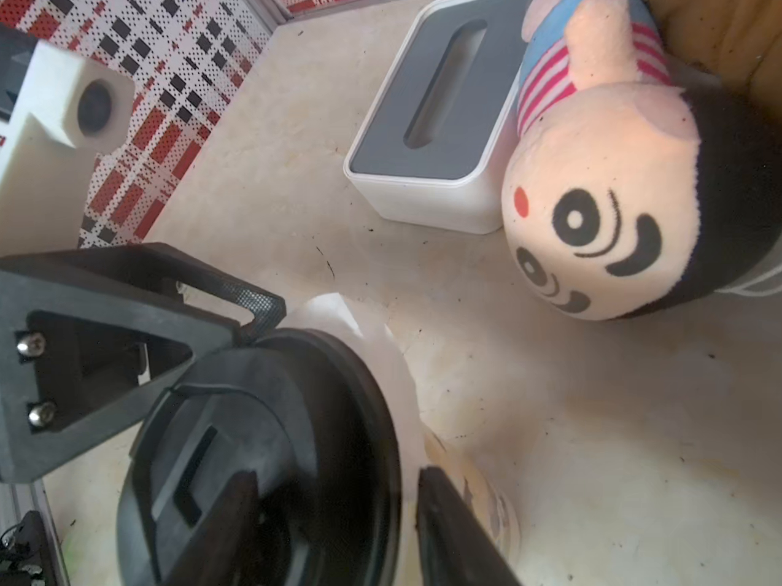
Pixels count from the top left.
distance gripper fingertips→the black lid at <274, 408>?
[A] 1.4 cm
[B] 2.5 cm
B
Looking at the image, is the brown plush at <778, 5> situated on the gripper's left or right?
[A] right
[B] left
A
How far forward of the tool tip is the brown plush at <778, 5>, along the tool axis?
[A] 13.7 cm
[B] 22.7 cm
A
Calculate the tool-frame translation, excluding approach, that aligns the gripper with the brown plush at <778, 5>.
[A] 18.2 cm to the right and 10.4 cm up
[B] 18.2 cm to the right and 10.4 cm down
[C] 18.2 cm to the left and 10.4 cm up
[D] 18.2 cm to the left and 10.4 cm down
A
